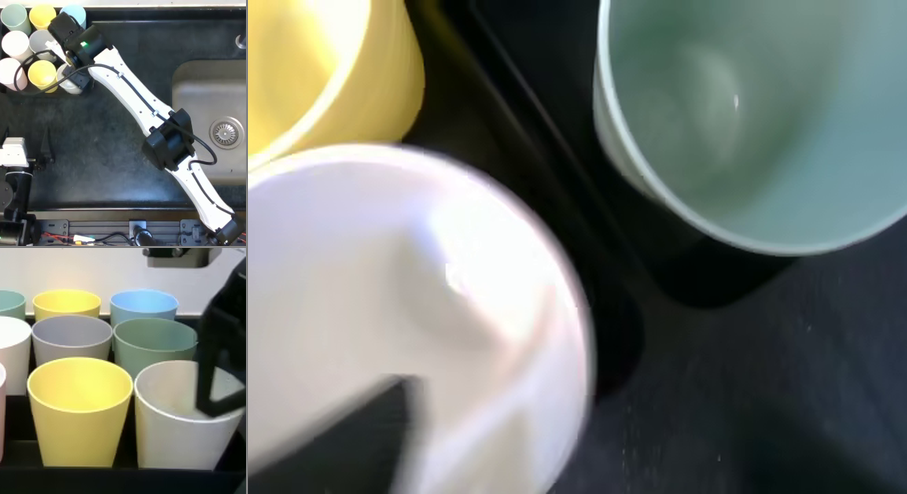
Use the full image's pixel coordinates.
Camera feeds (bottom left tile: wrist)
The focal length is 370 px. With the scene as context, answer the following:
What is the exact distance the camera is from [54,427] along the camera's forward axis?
9.86 inches

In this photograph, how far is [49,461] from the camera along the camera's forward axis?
27.6 centimetres

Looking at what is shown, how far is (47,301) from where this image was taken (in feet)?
1.50

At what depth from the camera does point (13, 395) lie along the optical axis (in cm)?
33.0

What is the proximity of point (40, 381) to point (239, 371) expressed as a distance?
14.6cm

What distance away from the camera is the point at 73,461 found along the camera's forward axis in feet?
0.87

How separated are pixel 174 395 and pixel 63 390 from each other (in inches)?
3.63

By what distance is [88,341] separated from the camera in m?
0.40

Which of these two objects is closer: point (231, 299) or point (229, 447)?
point (231, 299)

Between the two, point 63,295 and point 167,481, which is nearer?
point 167,481

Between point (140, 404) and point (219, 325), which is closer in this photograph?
point (219, 325)

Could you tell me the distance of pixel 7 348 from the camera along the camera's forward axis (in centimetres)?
32.5

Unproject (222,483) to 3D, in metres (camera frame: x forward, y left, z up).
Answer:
(0.281, -0.071, -0.082)

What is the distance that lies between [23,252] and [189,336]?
23.2 centimetres

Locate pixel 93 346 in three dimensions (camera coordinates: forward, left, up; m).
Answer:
(0.337, 0.028, 0.022)

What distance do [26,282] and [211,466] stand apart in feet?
1.07

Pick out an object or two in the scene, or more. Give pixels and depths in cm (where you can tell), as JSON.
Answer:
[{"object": "cream cup", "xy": [180, 437], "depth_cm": 26.7}, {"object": "yellow cup", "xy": [79, 407]}, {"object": "sage green cup", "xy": [156, 346]}, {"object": "black tray", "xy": [77, 485], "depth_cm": 26.8}]

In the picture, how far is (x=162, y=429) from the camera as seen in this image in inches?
10.79
